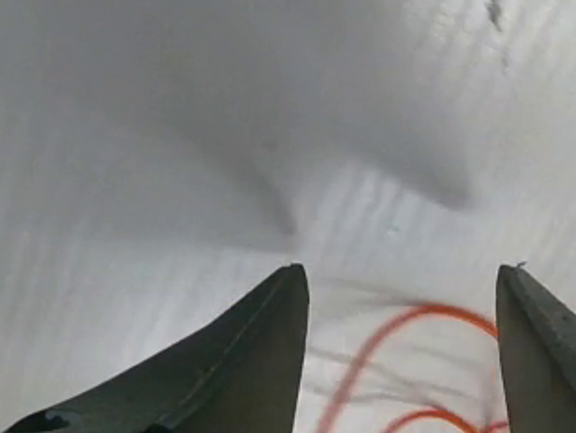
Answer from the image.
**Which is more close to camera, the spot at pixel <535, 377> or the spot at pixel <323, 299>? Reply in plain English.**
Closer: the spot at pixel <535, 377>

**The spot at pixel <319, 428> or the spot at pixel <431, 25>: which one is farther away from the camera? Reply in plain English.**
The spot at pixel <319, 428>, I'd say.

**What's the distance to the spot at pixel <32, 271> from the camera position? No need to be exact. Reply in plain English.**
Roughly 6 in from the viewpoint.

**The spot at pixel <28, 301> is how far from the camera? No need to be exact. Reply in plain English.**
Roughly 6 in.

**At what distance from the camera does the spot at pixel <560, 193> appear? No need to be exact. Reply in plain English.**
That's 6 in.

